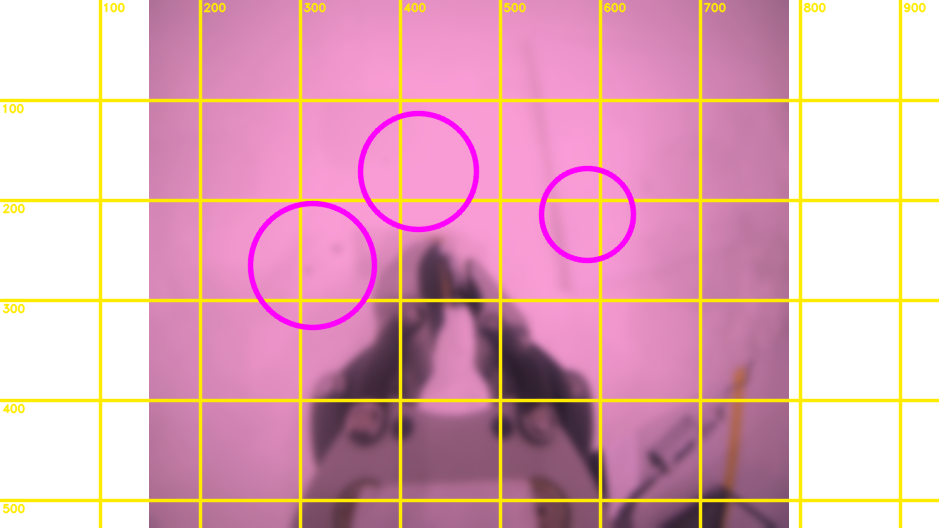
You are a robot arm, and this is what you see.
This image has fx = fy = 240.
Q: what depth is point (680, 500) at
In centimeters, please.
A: Around 115.0 centimeters.
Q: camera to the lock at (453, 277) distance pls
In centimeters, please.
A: Around 12.9 centimeters.
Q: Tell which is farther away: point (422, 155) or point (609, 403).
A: Point (609, 403).
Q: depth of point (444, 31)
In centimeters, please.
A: Around 16.0 centimeters.
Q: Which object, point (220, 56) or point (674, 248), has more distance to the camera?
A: Point (674, 248).
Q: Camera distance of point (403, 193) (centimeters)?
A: Around 16.9 centimeters.
